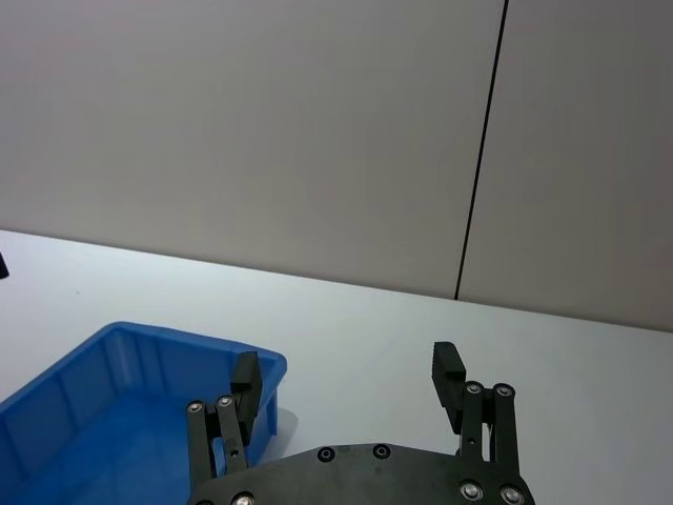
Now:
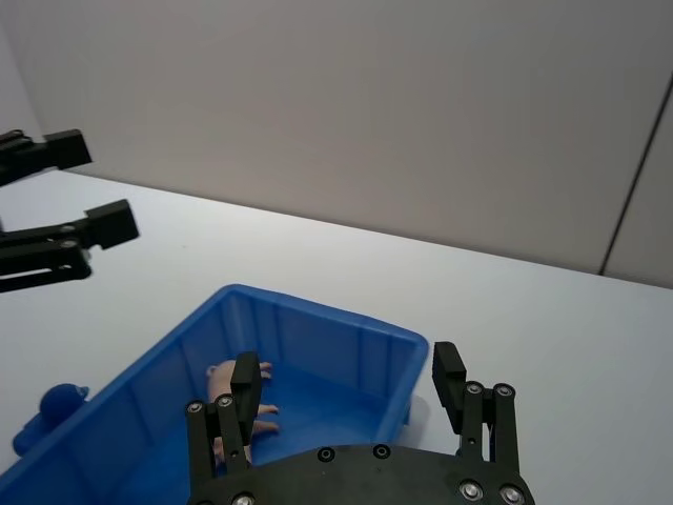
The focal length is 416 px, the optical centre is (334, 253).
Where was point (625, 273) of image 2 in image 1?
[475, 296]
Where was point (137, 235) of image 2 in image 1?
[8, 274]
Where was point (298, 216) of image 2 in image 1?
[195, 259]
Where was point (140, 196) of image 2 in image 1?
[36, 245]
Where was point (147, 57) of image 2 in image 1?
[41, 112]
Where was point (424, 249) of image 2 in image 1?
[308, 285]
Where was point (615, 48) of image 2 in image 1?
[437, 120]
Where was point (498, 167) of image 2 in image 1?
[364, 212]
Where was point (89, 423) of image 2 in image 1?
out of view
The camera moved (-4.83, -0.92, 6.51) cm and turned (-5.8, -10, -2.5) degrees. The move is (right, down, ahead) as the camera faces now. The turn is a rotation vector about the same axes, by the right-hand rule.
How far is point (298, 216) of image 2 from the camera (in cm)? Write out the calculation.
Match in image 1: (195, 259)
Lens distortion: small
Without the rotation = (195, 259) rotated by (5.8, 10, 2.5) degrees = (272, 213)
Disparity in x = 272 - 298 = -26 px
Pixels from centre = 272 - 334 = -62 px
Depth = (focal length * move right - pixels from centre * move ahead) / disparity = (416 * (-4.83) - (-62) * 6.51) / (-26) = (-2009.28 - (-403.62)) / (-26) = -1605.66 / (-26) = 61.8 cm
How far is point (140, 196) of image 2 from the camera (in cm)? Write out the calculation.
Match in image 1: (36, 245)
Lens distortion: small
Without the rotation = (36, 245) rotated by (5.8, 10, 2.5) degrees = (134, 195)
Disparity in x = 134 - 140 = -6 px, too small to triangulate
Depth ≈ 68.6 cm
